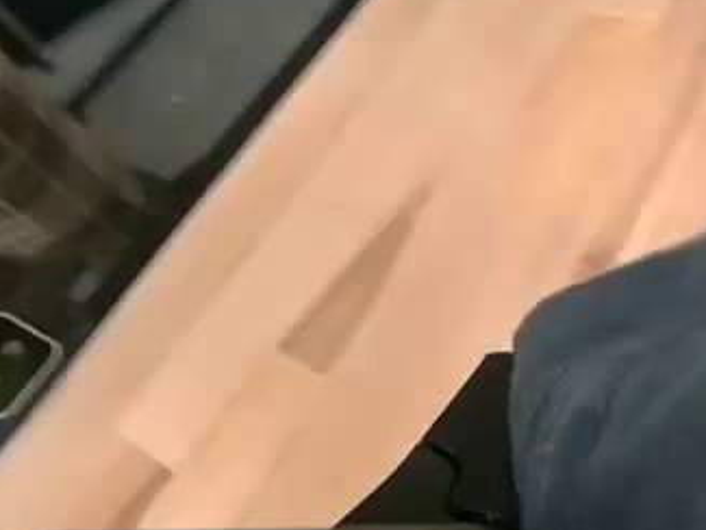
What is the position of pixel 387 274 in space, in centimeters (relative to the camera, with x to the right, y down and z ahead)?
(1.8, 0.5, 34.6)

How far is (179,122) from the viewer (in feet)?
5.92

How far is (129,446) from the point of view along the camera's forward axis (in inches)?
13.82

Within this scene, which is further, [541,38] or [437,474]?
[541,38]

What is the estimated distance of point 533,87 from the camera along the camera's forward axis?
373 mm

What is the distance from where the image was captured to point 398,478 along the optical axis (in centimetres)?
6.7

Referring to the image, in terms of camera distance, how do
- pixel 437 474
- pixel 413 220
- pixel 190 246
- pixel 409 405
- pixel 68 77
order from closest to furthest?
pixel 437 474, pixel 409 405, pixel 413 220, pixel 190 246, pixel 68 77

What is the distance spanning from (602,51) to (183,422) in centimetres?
28.8

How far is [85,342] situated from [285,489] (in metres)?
0.15

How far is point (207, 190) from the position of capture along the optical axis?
0.42 meters

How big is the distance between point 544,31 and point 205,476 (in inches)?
11.60

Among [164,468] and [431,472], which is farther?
[164,468]

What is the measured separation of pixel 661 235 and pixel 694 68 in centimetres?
10.4

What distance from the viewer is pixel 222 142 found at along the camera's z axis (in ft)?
1.44

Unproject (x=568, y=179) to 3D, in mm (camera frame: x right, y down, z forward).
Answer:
(106, -42, 335)

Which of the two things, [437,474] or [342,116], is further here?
[342,116]

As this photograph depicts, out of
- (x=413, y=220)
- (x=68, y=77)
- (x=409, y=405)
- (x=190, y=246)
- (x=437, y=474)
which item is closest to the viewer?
(x=437, y=474)

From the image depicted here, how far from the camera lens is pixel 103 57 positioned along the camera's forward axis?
6.800 feet

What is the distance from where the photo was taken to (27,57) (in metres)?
2.03

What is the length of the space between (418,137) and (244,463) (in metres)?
0.19

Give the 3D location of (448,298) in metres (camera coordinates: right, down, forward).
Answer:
(0.045, 0.016, 0.326)

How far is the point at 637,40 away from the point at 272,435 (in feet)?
0.91

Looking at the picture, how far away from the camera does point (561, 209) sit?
0.33 m
